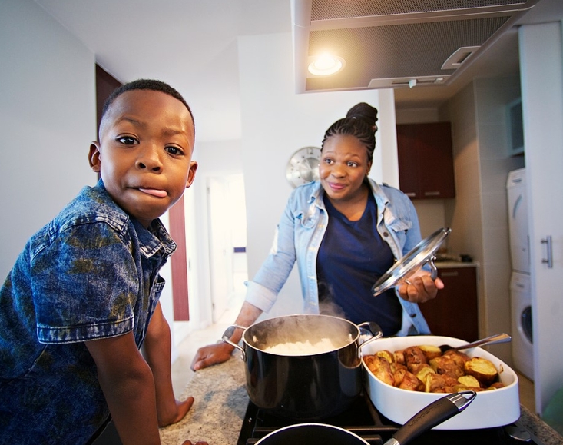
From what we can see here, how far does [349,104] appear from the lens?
6.26 ft

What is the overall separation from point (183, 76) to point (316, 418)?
2681 millimetres

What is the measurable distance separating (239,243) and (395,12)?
9.09 meters

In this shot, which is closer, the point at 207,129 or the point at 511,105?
the point at 511,105

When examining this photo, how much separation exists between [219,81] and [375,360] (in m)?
2.67

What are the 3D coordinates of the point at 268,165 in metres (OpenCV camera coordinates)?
(-0.09, -0.39, 2.05)

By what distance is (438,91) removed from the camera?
3257 millimetres

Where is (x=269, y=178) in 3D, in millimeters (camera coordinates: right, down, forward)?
(-83, -298, 2055)

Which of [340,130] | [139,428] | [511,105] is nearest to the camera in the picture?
[139,428]

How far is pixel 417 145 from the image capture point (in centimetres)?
337

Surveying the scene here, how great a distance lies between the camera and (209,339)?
154 inches

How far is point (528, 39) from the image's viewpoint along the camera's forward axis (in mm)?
2161

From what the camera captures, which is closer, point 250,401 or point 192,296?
point 250,401

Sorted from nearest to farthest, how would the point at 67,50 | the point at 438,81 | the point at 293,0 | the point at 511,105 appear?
the point at 293,0 → the point at 438,81 → the point at 67,50 → the point at 511,105

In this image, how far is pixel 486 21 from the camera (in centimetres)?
61

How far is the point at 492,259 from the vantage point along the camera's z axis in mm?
2945

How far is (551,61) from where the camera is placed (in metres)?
2.15

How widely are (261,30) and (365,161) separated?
1.44 meters

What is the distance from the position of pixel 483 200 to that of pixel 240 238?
7.29m

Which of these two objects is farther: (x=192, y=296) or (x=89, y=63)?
(x=192, y=296)

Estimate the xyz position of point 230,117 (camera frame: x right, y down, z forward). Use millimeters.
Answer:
(-621, -1242, 3565)

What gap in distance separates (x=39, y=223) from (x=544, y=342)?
3.15m

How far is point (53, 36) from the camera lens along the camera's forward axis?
1691mm
